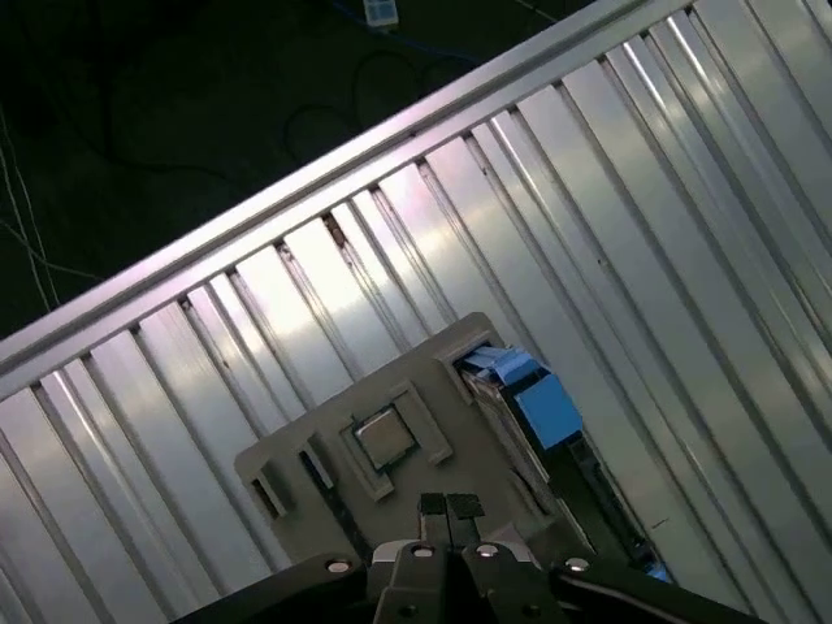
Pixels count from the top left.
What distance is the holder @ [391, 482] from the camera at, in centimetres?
Somewhere near 35.5 centimetres.
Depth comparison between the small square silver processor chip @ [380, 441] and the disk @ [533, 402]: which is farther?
Looks like the small square silver processor chip.
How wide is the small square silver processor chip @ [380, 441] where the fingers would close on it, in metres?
Looks like 0.032 metres.
